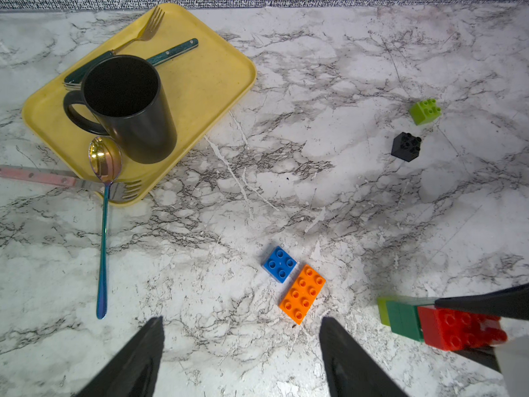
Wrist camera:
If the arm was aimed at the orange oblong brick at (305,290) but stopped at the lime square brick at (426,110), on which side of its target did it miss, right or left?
right

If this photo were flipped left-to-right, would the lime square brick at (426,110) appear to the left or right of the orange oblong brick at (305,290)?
left

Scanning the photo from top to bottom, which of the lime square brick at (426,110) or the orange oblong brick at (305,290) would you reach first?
the lime square brick

